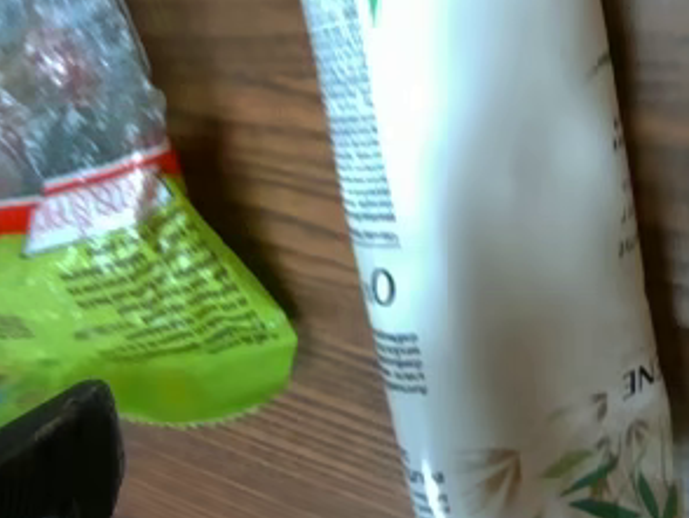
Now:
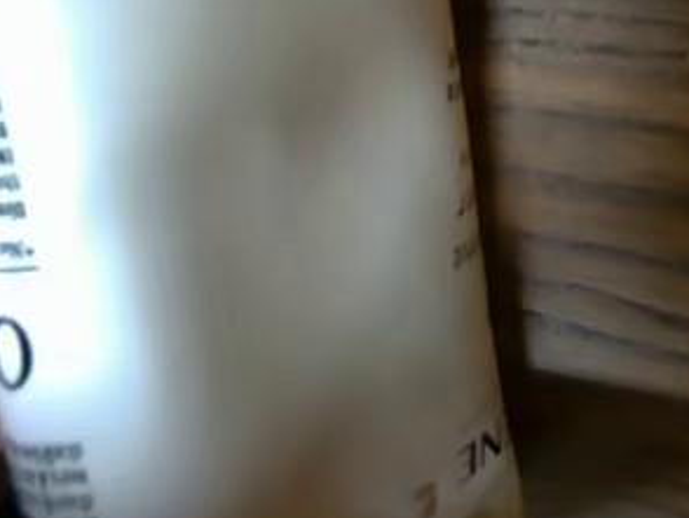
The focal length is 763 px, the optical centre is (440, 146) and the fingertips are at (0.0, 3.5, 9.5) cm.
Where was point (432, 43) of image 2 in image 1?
[603, 116]
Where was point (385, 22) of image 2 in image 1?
[574, 109]
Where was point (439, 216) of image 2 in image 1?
[606, 223]
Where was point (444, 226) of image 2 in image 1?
[610, 228]
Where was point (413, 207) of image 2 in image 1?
[588, 217]
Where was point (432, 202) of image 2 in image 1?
[601, 214]
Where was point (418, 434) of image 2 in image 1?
[594, 359]
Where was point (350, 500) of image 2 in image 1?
[552, 391]
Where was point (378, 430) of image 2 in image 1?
[568, 350]
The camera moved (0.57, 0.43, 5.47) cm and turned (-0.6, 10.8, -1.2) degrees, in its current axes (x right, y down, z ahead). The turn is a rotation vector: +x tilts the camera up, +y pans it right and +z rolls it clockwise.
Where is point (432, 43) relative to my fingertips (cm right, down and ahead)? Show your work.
Match in image 1: (603, 116)
Lens distortion: small
With the camera's turn undone = (603, 116) rotated by (0.6, -10.8, 1.2) degrees = (457, 111)
Parallax in y = 111 − 43 = 68 px
Pixels from centre = 111 − 146 = -35 px
Depth = (focal length × move down − pixels from centre × move ahead) ÷ parallax = (763 × 0.43 − (-35) × 5.47) ÷ 68 = (328.09 − (-191.45)) ÷ 68 = 519.54 ÷ 68 = 7.6 cm
Right of the camera = (x − centre x) × depth ÷ focal length = (432 − 440) × 7.6 ÷ 763 = -0.1 cm
Down from the camera = (y − centre y) × depth ÷ focal length = (43 − 146) × 7.6 ÷ 763 = -1.0 cm
From the fingertips = (right, down, depth) − fingertips = (-0.1, -1.0, 7.6) − (0.0, 3.5, 9.5) = (-0.1, -4.5, -1.9) cm
Between the fingers? no
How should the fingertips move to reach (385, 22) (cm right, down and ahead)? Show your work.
Match in image 1: (574, 109)
Lens distortion: small
With the camera's turn undone = (574, 109) rotated by (0.6, -10.8, 1.2) degrees = (430, 103)
Parallax in y = 103 − 22 = 81 px
Pixels from centre = 103 − 146 = -43 px
Depth = (focal length × move down − pixels from centre × move ahead) ÷ parallax = (763 × 0.43 − (-43) × 5.47) ÷ 81 = (328.09 − (-235.21)) ÷ 81 = 563.3 ÷ 81 = 7.0 cm
Right of the camera = (x − centre x) × depth ÷ focal length = (385 − 440) × 7.0 ÷ 763 = -0.5 cm
Down from the camera = (y − centre y) × depth ÷ focal length = (22 − 146) × 7.0 ÷ 763 = -1.1 cm
From the fingertips = (right, down, depth) − fingertips = (-0.5, -1.1, 7.0) − (0.0, 3.5, 9.5) = (-0.5, -4.6, -2.5) cm
Between the fingers? no
